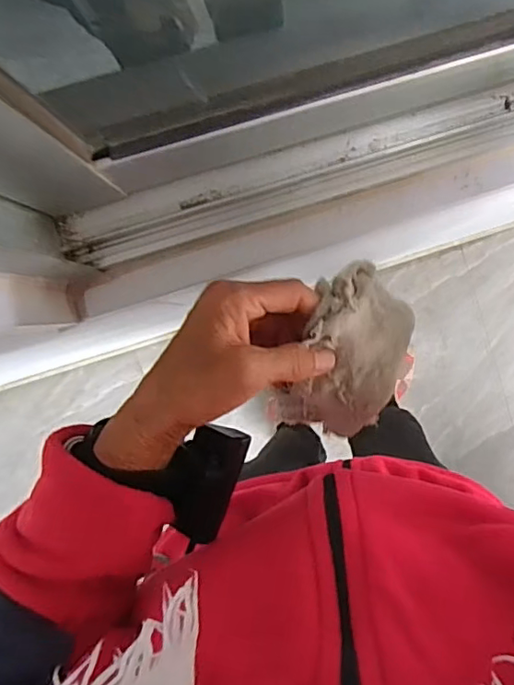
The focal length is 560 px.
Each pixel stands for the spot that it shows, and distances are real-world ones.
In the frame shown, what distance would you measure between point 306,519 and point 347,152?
0.251 m

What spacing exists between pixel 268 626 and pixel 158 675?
0.068 metres

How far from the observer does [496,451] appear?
4.348 ft

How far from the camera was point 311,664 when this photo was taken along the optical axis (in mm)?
225

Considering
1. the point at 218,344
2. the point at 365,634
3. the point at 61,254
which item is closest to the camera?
the point at 365,634

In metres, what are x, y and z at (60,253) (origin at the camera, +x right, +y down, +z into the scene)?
(-0.126, -0.059, 0.396)

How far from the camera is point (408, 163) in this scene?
40.0 cm

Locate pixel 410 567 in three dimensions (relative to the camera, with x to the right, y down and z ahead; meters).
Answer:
(0.079, 0.115, 0.272)

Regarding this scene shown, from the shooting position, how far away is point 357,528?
0.960ft

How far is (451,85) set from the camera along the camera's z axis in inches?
15.05

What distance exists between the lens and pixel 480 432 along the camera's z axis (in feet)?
4.324

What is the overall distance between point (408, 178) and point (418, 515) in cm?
24.6

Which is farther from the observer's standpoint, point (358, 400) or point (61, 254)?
point (61, 254)

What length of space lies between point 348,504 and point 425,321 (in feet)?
3.474

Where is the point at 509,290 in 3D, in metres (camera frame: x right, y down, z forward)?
(0.629, -0.129, 1.299)

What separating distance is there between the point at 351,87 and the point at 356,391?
18.1cm

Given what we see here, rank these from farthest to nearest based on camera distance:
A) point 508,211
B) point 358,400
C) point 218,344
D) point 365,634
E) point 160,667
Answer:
point 508,211 → point 358,400 → point 218,344 → point 365,634 → point 160,667

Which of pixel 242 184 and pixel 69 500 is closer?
pixel 69 500

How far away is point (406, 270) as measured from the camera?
4.253 ft

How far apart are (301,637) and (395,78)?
0.306 m

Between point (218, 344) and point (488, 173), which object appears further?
point (488, 173)

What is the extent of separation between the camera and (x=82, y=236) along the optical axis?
40.8 cm

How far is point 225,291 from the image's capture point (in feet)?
1.025
